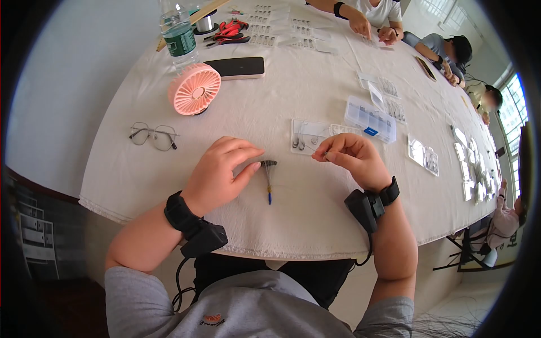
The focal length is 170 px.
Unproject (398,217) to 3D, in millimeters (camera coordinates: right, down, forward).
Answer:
(196, 79, 199)

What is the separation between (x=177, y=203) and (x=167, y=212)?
0.071ft

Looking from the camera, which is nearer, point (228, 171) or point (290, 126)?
point (228, 171)

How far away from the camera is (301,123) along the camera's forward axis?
12.22 inches

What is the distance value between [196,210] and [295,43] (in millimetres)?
475

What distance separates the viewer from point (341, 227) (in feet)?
0.844

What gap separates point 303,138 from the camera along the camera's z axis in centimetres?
30.1

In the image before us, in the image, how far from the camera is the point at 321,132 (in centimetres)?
30.6

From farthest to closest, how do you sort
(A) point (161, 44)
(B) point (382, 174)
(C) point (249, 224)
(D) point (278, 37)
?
(D) point (278, 37), (A) point (161, 44), (C) point (249, 224), (B) point (382, 174)

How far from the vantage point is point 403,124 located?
33.9cm

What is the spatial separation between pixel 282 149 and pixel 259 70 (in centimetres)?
18.8

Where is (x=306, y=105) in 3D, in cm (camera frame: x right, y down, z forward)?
(7.6, -12.1, 32.7)

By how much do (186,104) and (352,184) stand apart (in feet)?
1.021

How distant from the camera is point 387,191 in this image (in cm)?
20.9

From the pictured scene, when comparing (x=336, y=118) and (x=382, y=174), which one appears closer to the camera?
(x=382, y=174)

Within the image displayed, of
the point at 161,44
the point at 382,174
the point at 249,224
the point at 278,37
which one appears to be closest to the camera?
the point at 382,174

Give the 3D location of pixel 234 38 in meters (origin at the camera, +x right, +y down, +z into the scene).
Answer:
(-0.092, -0.343, 0.369)

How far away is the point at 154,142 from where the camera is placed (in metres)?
0.279

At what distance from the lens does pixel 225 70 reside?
329mm

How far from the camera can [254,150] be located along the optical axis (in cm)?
24.0

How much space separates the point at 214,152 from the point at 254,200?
0.097 meters

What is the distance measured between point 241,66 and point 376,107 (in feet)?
1.078

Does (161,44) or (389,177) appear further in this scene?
(161,44)
